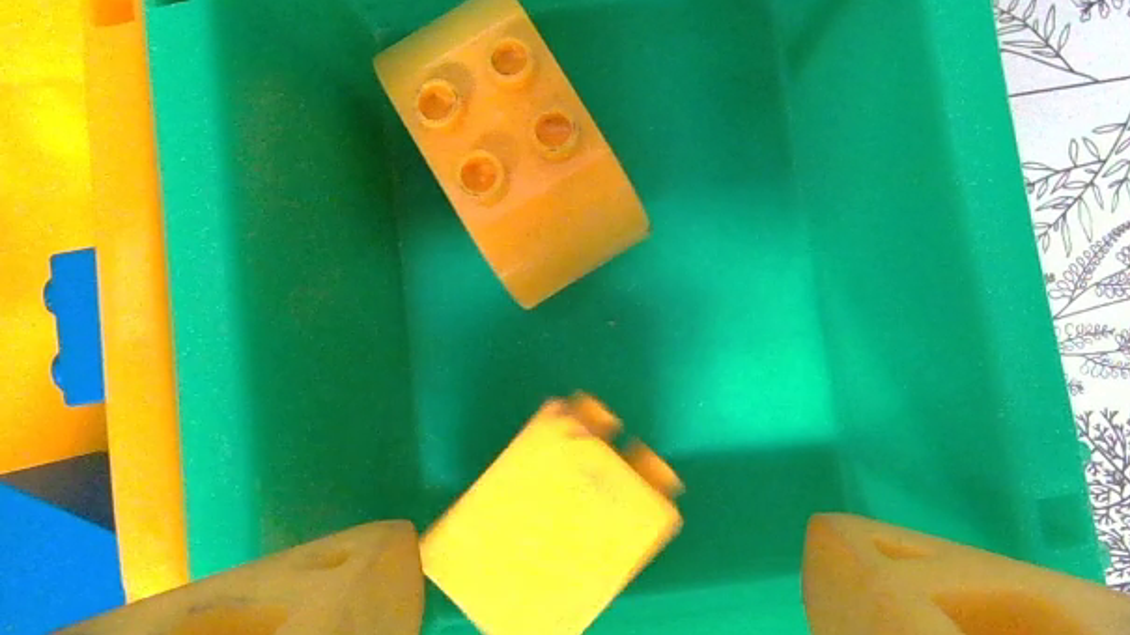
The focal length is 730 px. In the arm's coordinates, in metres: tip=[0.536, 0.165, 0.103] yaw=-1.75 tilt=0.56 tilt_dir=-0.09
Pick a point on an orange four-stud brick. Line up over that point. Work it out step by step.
Orange four-stud brick: at (508, 137)
Where the gripper would land: (623, 490)
Error right in the picture ≈ -0.019 m
Error up in the picture ≈ 0.067 m
Picture right, in the arm's axes = (cos(yaw), sin(yaw)) = (cos(-1.75), sin(-1.75)) = (-0.178, -0.984)
Picture up, in the arm's axes = (-sin(yaw), cos(yaw)) = (0.984, -0.178)
Move = error right × picture right + error up × picture up = -0.019 × (-0.178, -0.984) + 0.067 × (0.984, -0.178) = (0.069, 0.007) m
Target = tip + move = (0.536, 0.165) + (0.069, 0.007) = (0.605, 0.172) m
Distance to move = √(0.069² + 0.007²) = 0.069 m
Lined up before the move (within 0.02 m)? 0.069 ≥ 0.02, so no
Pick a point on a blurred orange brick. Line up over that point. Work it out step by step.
Blurred orange brick: at (551, 533)
Where the gripper would land: (623, 490)
Error right in the picture ≈ -0.014 m
Error up in the picture ≈ -0.009 m
Picture right, in the arm's axes = (cos(yaw), sin(yaw)) = (cos(-1.75), sin(-1.75)) = (-0.178, -0.984)
Picture up, in the arm's axes = (-sin(yaw), cos(yaw)) = (0.984, -0.178)
Move = error right × picture right + error up × picture up = -0.014 × (-0.178, -0.984) + (-0.009) × (0.984, -0.178) = (-0.006, 0.015) m
Target = tip + move = (0.536, 0.165) + (-0.006, 0.015) = (0.530, 0.180) m
Distance to move = √((-0.006)² + 0.015²) = 0.016 m
Lined up before the move (within 0.02 m)? 0.016 < 0.02, so yes
